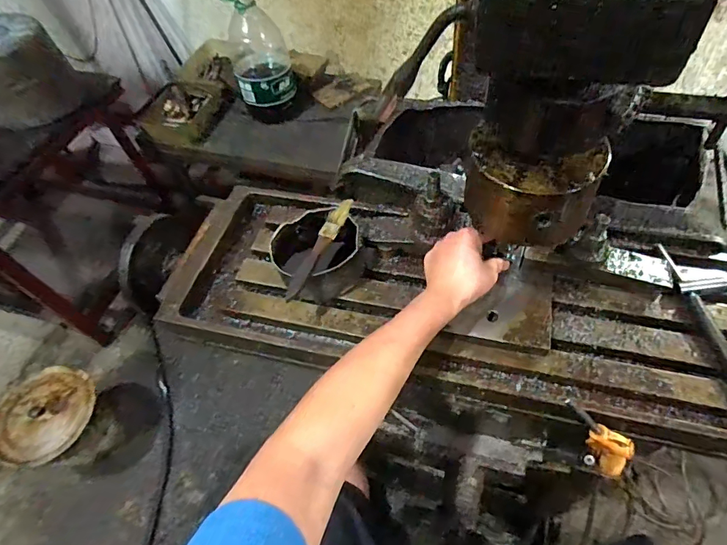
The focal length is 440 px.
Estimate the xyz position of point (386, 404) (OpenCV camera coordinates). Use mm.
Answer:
(22, 116, 386)

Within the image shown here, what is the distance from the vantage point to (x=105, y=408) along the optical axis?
4.491 ft

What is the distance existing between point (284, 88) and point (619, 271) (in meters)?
1.23

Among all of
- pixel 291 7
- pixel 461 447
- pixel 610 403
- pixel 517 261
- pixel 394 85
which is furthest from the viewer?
pixel 291 7

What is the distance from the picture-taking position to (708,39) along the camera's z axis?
1256 mm

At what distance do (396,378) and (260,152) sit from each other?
1288mm

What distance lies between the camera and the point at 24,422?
1.18m

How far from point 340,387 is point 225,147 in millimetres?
1313

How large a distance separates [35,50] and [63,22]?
736mm

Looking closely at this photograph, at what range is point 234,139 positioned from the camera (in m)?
1.48

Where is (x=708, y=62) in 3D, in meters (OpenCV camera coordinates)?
(1.073, -0.651, 1.296)

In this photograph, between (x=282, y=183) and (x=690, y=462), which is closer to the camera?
(x=690, y=462)

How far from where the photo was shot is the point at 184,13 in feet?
5.97

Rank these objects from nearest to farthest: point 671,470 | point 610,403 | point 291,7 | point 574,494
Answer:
1. point 610,403
2. point 574,494
3. point 671,470
4. point 291,7

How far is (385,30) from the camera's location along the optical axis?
1548 mm

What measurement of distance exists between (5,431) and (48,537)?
346mm

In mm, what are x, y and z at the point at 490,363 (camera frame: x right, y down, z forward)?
(145, 102, 486)

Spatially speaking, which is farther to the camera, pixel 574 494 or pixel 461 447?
pixel 574 494

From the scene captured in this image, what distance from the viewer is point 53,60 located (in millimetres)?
1236

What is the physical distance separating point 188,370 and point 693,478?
5.097 ft

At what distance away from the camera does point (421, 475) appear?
115.3 centimetres

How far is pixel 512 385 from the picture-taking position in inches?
18.26
